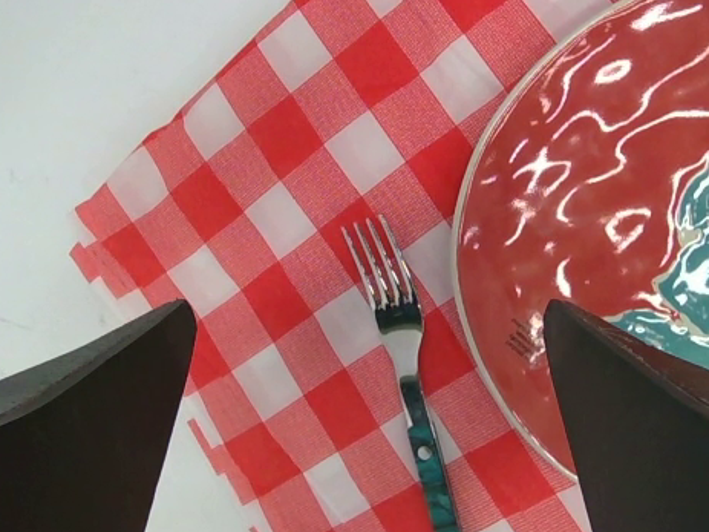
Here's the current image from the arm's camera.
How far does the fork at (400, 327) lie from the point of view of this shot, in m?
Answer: 0.287 m
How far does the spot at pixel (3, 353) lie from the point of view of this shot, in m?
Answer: 0.392 m
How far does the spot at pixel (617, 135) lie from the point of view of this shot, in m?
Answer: 0.241 m
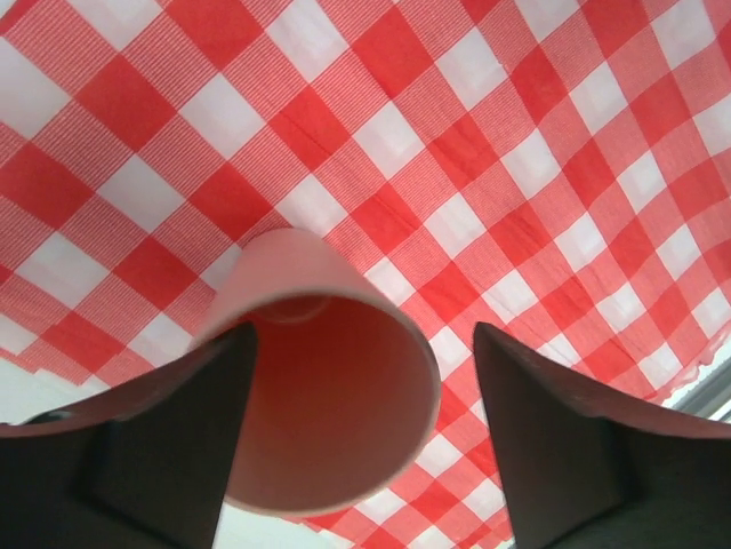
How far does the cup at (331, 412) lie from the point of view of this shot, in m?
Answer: 0.190 m
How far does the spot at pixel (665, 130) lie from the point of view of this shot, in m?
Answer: 0.260 m
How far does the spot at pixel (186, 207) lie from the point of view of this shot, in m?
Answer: 0.232 m
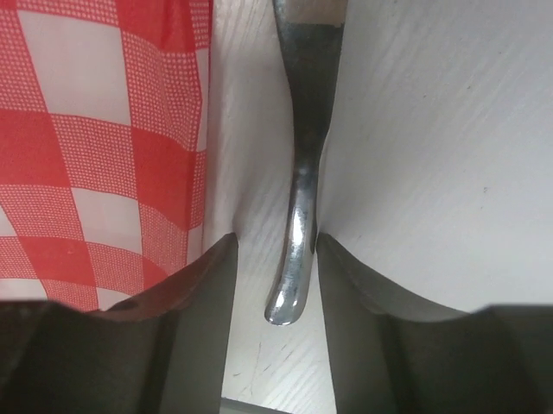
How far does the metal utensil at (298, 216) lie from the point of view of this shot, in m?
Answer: 0.140 m
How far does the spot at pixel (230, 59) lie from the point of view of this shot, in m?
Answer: 0.107 m
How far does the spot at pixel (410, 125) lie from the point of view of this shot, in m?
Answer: 0.115 m
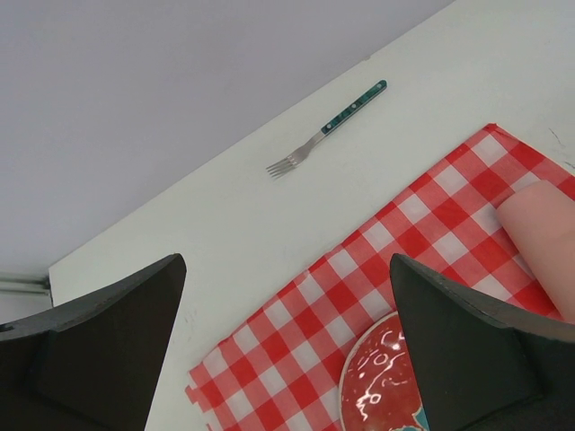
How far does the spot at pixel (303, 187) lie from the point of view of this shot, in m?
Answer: 0.524 m
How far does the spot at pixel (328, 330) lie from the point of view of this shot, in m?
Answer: 0.455 m
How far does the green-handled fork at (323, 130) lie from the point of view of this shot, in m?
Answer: 0.527 m
